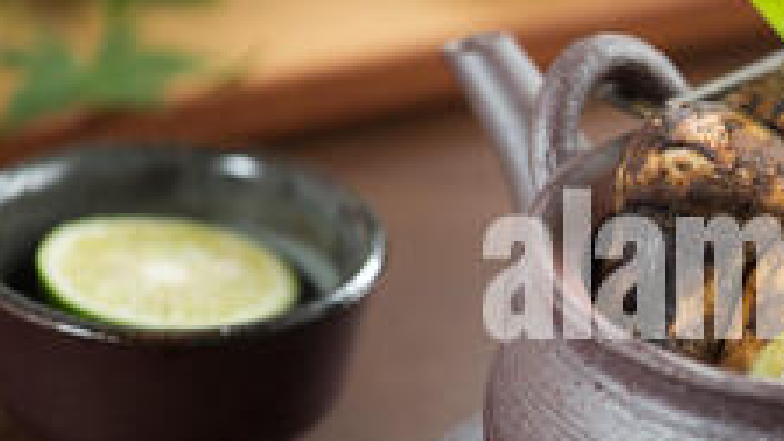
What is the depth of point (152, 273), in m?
0.686
